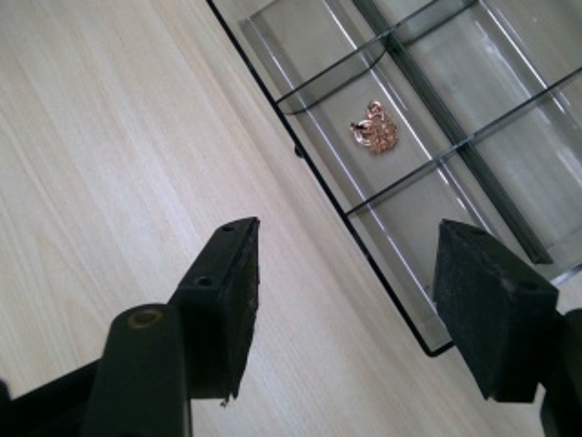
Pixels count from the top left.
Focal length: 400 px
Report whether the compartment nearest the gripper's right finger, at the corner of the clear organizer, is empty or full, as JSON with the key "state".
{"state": "empty"}
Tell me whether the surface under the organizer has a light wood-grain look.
Yes, the surface has a light wood-grain look.
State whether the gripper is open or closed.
The gripper is open.
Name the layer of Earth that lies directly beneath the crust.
The mantle
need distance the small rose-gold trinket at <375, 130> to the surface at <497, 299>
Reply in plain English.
roughly 13.4 centimetres
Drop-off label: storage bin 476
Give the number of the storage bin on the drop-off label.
The storage bin number is 476.
